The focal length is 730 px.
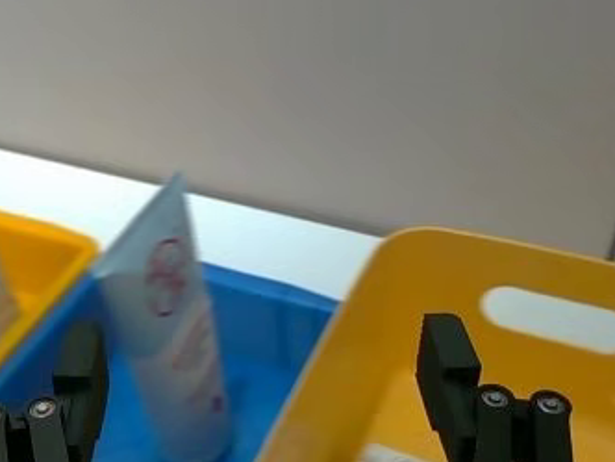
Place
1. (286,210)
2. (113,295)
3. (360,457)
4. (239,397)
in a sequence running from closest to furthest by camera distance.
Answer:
(113,295)
(360,457)
(239,397)
(286,210)

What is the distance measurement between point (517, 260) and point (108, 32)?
0.355 meters

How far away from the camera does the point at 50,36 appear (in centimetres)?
58.9

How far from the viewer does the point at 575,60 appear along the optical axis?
1.332 ft

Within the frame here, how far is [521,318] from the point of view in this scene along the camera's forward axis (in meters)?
0.515

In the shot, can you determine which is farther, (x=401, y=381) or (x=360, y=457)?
(x=401, y=381)

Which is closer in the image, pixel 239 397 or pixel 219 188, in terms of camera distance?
pixel 239 397

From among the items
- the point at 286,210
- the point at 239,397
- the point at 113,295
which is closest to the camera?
the point at 113,295

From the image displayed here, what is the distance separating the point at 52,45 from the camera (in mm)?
596

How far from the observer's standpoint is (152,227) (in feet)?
1.047

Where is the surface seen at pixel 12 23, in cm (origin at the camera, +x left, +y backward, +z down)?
(24.9, -59.8, -17.5)

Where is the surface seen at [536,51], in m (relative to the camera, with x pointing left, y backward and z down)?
(-0.124, -0.414, -0.098)

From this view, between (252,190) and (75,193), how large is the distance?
18.2cm

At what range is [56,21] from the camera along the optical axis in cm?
57.3

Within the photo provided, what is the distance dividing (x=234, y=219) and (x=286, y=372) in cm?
18.1

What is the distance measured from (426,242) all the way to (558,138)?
109mm

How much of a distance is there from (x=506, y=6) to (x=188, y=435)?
0.951 feet

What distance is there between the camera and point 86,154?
0.678 meters

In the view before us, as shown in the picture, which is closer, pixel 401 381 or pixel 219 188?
pixel 401 381

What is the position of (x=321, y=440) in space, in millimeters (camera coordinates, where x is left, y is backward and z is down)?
(-7, -372, 108)

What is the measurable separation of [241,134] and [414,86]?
0.158m

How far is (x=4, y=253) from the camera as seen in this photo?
1.723ft

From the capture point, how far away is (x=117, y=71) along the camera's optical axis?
1.913 ft
